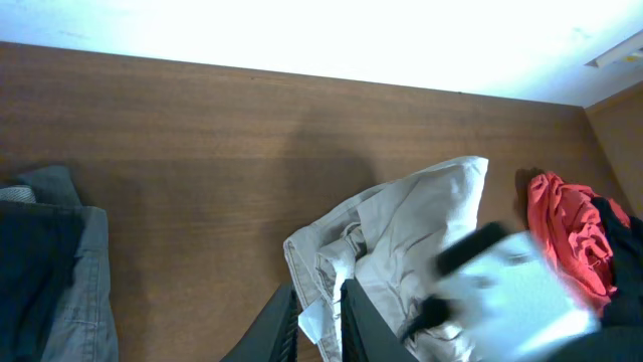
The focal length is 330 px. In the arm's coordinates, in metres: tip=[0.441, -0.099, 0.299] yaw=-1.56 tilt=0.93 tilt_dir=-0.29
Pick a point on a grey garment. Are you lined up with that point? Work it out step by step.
Grey garment: at (83, 342)
Going straight down, the gripper lands at: (218, 316)
Gap right in the picture ≈ -0.110 m
Gap up in the picture ≈ -0.023 m
Picture right, in the arm's axes = (cos(yaw), sin(yaw)) = (cos(-1.56), sin(-1.56)) = (0.011, -1.000)
Picture up, in the arm's axes = (-sin(yaw), cos(yaw)) = (1.000, 0.011)
Move = gap right × picture right + gap up × picture up = -0.110 × (0.011, -1.000) + (-0.023) × (1.000, 0.011) = (-0.024, 0.110) m
Target = tip + move = (0.441, -0.099) + (-0.024, 0.110) = (0.417, 0.011) m
Distance to move = √((-0.024)² + 0.110²) = 0.113 m
Lined up (within 0.02 m)? 0.113 ≥ 0.02, so no
